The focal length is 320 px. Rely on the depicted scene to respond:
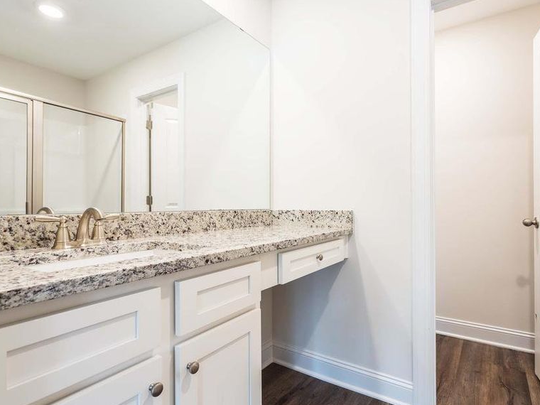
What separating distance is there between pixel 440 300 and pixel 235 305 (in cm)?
202

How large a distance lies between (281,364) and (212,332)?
1239mm

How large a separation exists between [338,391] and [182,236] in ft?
3.72

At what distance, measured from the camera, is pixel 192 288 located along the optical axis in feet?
2.62

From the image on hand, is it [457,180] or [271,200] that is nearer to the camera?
[271,200]

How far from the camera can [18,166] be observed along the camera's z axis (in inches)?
37.7

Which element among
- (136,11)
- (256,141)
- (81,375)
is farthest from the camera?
(256,141)

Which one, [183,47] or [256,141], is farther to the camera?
[256,141]

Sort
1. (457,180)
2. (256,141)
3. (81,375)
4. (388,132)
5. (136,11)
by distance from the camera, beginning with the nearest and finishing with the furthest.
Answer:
1. (81,375)
2. (136,11)
3. (388,132)
4. (256,141)
5. (457,180)

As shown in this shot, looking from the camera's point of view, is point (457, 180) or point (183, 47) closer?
point (183, 47)

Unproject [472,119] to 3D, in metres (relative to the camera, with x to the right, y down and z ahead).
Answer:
(1.45, -0.59, 2.25)

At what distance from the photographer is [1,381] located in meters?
0.48

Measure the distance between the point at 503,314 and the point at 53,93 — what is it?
278 centimetres

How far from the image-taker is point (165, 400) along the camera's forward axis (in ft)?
2.44

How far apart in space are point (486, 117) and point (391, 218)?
1.31 m

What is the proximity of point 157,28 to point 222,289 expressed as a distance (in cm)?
116

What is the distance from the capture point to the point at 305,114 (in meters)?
1.83

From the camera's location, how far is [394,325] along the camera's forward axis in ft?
5.04

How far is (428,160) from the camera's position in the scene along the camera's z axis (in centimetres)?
144

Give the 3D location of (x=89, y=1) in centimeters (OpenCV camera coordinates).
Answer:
(-64, -71, 112)

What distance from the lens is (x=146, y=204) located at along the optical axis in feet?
4.32

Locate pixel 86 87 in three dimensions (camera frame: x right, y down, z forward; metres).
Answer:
(-0.65, -0.41, 1.12)

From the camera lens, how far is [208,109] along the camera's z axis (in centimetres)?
169
